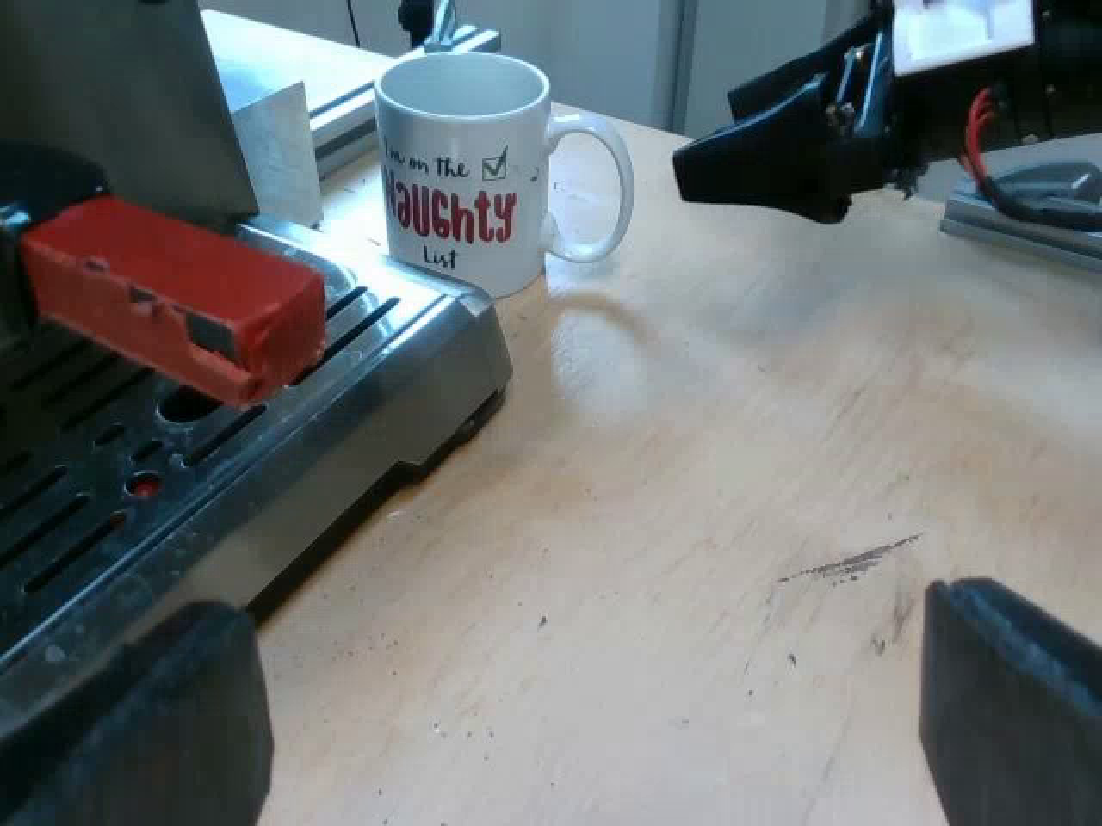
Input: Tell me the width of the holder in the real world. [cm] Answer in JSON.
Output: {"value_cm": 2.4}
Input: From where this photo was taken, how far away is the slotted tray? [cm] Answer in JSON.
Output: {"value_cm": 32.2}
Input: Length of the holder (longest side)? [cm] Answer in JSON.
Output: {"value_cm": 5.0}
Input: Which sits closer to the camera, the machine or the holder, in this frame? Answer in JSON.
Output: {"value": "holder"}
